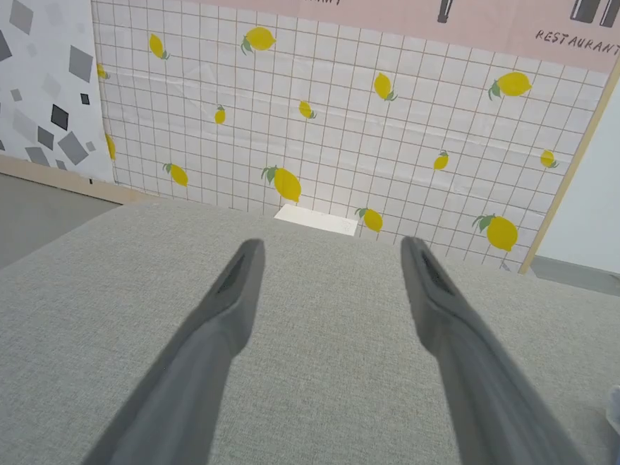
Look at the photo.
| the point at (1, 147)/the point at (286, 189) farther from lens | the point at (1, 147) |
| the point at (26, 320) vs the point at (436, 10) farther | the point at (436, 10) |
| viewer distance to the point at (16, 151) | 47.1 inches |
| viewer distance to the point at (551, 34) | 27.0 inches |
| the point at (147, 358) observed depth | 9.8 inches |
| straight-line distance the point at (16, 151) to the point at (286, 189) | 39.1 inches |
